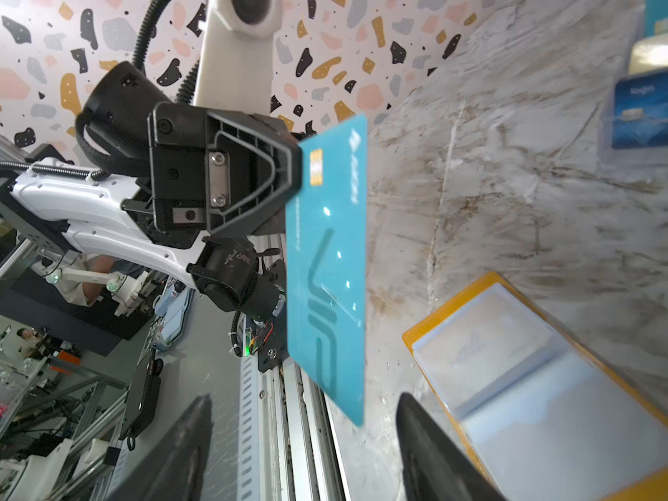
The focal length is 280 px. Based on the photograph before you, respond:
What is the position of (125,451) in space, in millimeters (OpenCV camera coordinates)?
(-417, 375, 519)

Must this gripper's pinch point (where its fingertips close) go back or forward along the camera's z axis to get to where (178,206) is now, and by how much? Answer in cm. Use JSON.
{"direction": "forward", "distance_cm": 6.9}

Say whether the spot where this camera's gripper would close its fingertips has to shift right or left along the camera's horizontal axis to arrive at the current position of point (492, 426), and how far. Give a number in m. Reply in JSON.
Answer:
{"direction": "right", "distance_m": 0.123}

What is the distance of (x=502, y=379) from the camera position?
225 mm

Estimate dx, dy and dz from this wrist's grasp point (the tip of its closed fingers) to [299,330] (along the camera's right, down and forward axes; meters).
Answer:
(-0.003, -0.018, 0.024)

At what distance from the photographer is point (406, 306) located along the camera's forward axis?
320 millimetres

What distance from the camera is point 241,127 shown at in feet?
0.421

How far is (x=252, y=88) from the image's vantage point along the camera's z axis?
165 mm

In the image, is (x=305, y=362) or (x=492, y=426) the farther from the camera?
(x=492, y=426)

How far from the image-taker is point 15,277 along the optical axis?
1.961 ft

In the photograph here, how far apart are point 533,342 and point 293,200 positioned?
0.697ft

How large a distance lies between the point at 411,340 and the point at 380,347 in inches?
1.51

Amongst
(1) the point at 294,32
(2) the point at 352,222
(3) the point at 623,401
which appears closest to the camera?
(2) the point at 352,222

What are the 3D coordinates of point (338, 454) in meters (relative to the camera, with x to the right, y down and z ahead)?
(0.002, 0.184, 0.275)

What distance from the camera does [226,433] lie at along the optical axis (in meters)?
0.375

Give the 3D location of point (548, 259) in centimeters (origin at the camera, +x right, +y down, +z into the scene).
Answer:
(18.1, 0.7, 26.2)

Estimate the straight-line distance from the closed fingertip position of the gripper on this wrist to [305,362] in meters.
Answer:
0.023

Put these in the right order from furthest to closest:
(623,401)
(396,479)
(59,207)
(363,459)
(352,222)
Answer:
1. (59,207)
2. (363,459)
3. (396,479)
4. (623,401)
5. (352,222)

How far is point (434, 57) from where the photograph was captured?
0.624 meters

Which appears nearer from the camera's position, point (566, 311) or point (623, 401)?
point (623, 401)

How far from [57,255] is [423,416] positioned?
19.74 inches

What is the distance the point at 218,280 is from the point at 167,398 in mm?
348

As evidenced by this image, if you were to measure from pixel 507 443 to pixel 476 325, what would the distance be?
0.262 ft

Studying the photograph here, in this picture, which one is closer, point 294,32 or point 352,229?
point 352,229

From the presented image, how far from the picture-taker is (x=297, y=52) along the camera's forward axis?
55.9cm

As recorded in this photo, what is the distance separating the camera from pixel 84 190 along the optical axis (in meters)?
0.281

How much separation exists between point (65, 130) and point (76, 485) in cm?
68.4
